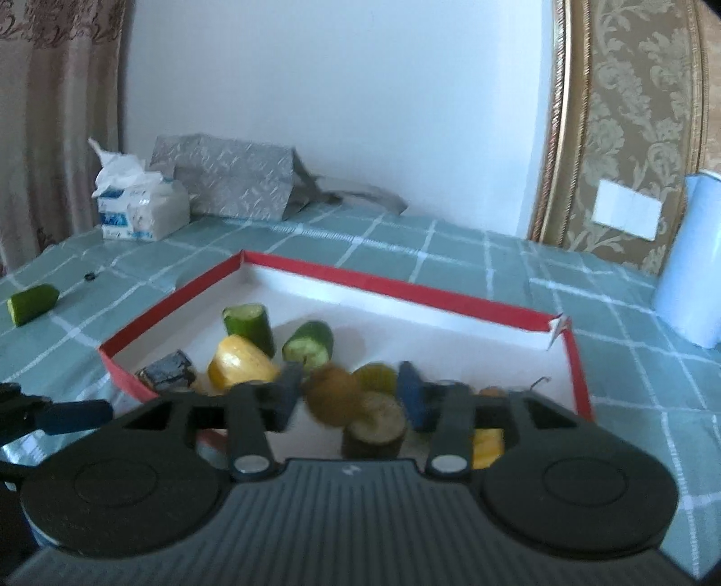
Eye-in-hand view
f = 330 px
The surface at (284, 517) appears at a camera distance of 4.3 centimeters.
Of the surface at (187, 151) and the surface at (104, 172), the lower depth value goes to the surface at (104, 172).
Measured from the camera, the surface at (454, 342) is 27.0 centimeters away.
The surface at (225, 70) has a depth from the camera of 71.7 centimeters.
The surface at (409, 11) and the surface at (299, 61) differ in depth, and the closer of them is the surface at (409, 11).
